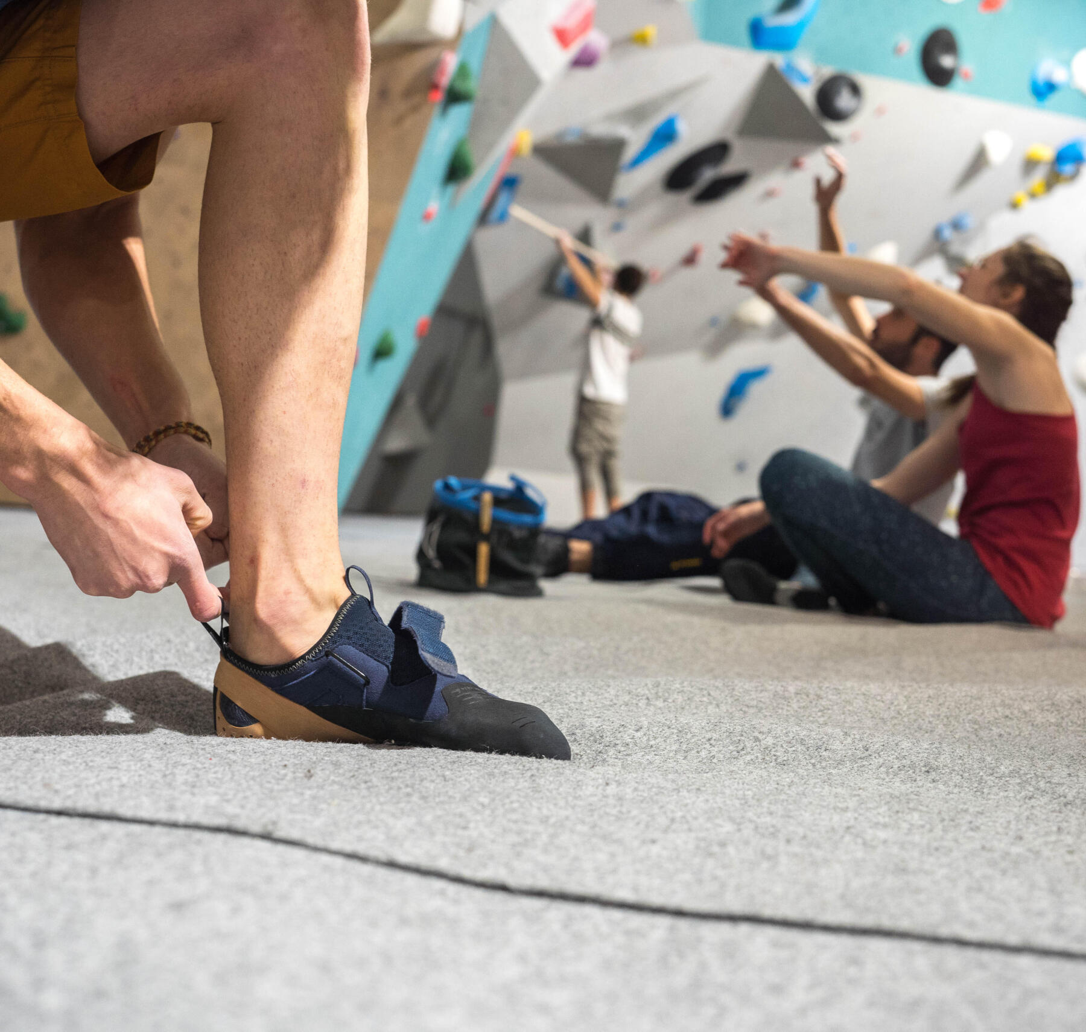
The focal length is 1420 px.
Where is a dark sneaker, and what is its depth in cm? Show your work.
Pixel: (377, 690)
Endpoints: (217, 670), (563, 735)
Size in the image = √((563 - 217)² + (735 - 670)²) = 352 px
Real size ≈ 26.0 cm
Distance from the camera = focal length × real size / size in the image = 1420 × 26.0 / 352 = 104.9 cm
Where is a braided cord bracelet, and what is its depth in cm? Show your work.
Pixel: (171, 431)
Endpoints: (133, 445), (204, 429)
Size in the image = √((204 - 133)² + (445 - 429)²) = 73 px
Real size ≈ 5.8 cm
Distance from the camera = focal length × real size / size in the image = 1420 × 5.8 / 73 = 112.8 cm
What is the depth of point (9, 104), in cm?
103.9
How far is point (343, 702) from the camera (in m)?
1.05
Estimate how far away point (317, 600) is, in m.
1.05
